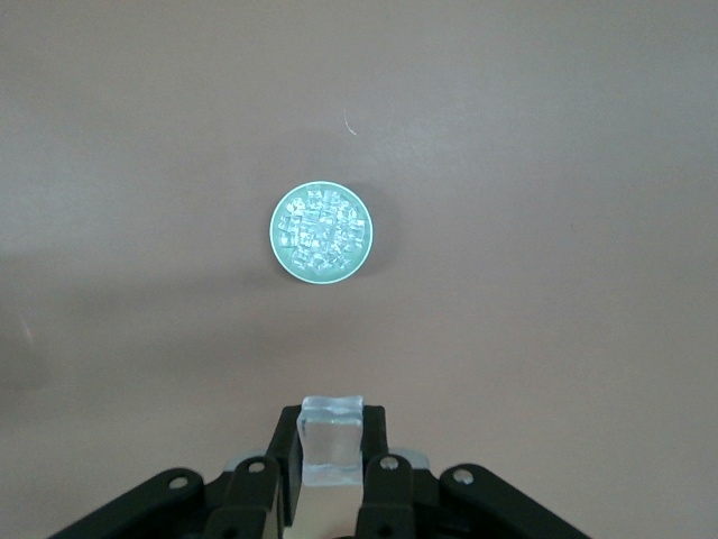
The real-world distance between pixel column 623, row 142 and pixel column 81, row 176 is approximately 0.756 metres.
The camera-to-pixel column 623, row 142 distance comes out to 0.600 metres.
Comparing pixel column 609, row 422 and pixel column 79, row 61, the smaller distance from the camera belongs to pixel column 79, row 61.
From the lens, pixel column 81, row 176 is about 0.597 metres away.
